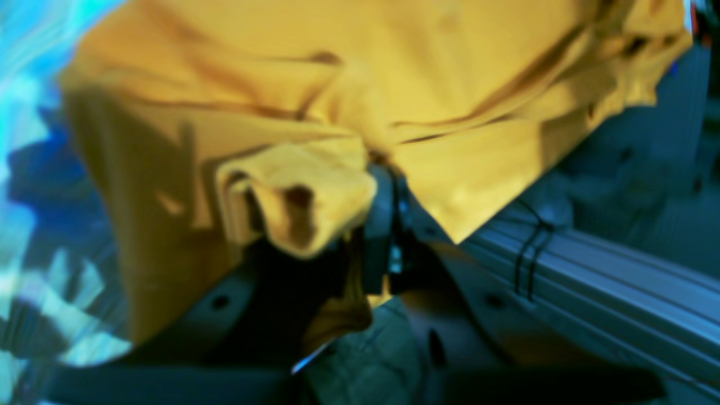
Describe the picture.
A blurry close-up shows a black gripper at a bunched-up yellow-orange cloth, with a patterned blue-and-white surface on the left and a grey rail on the right.

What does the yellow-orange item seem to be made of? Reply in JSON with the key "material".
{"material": "fabric"}

nearer the camera? the grey metal rail located at (591, 269) or the spot at (407, 29)
The spot at (407, 29).

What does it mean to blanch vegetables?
Boil briefly, then cool in ice water

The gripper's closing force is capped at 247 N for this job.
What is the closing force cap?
247 N

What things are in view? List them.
Yellow-orange cloth, black gripper, grey rail, blue-and-white surface

